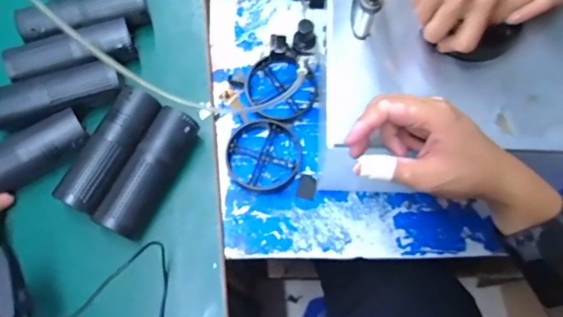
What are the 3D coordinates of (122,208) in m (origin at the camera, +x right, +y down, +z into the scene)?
(-0.179, 0.057, 0.494)

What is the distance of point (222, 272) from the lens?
0.526 metres

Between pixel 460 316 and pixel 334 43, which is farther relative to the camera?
pixel 460 316

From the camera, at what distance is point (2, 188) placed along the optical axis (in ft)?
1.728

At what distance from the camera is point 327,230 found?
0.558 m

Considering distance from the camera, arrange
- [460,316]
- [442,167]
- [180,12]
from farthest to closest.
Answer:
[180,12] > [460,316] > [442,167]

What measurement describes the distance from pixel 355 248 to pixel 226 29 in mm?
378

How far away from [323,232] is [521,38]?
0.316m

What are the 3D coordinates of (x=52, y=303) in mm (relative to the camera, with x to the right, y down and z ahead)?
(-269, 171, 514)

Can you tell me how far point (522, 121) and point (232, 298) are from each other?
0.871 m

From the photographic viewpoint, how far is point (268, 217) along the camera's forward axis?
22.17 inches

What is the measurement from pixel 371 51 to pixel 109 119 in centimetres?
32.3

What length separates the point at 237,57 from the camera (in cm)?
65.1

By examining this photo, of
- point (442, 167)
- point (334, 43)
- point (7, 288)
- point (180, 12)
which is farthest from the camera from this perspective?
point (180, 12)

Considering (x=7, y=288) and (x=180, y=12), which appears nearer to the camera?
(x=7, y=288)

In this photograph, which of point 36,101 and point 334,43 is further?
point 36,101

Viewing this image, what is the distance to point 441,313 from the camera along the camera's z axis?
0.540 m

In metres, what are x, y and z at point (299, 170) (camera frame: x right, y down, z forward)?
(0.023, 0.016, 0.583)

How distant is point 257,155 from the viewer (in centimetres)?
58.9

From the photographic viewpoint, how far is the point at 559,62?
45.9cm

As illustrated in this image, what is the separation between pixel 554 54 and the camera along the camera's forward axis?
0.464 metres

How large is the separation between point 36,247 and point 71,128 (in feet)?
0.507

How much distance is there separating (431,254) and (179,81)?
0.410 meters
